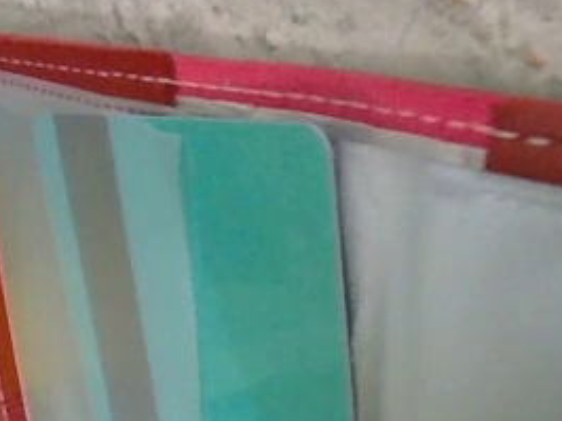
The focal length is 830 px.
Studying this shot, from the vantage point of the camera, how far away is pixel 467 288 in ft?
0.240

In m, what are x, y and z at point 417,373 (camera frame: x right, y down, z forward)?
(0.013, 0.016, 0.079)

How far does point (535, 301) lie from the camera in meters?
0.068

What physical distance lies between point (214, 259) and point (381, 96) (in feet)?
0.086

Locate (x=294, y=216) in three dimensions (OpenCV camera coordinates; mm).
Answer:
(2, 1, 83)

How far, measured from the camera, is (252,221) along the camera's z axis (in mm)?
87

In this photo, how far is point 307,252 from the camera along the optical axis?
8.3 centimetres

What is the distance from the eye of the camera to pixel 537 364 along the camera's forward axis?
6.9 cm

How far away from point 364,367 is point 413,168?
2.2cm

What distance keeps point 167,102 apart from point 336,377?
0.037 m

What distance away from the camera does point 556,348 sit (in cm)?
6.8

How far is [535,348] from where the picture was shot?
6.9 centimetres

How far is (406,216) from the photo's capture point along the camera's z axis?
77 millimetres

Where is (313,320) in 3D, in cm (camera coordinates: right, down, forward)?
(0.3, 1.1, 8.5)

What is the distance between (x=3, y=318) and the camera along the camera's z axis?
0.139 metres
